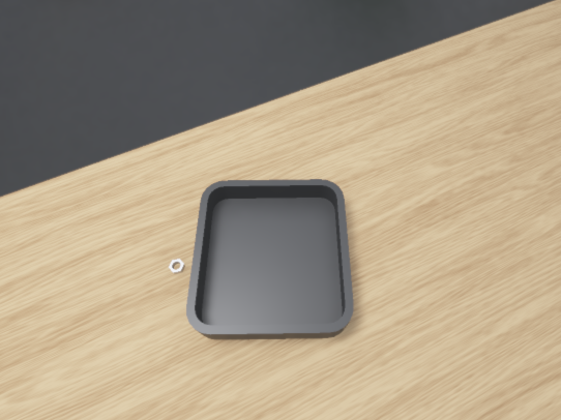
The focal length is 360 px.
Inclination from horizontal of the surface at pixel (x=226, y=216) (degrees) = 0°
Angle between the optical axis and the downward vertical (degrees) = 28°
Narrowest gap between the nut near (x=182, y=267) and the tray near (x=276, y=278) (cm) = 1.2 cm
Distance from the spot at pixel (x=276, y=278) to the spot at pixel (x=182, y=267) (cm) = 7.2 cm
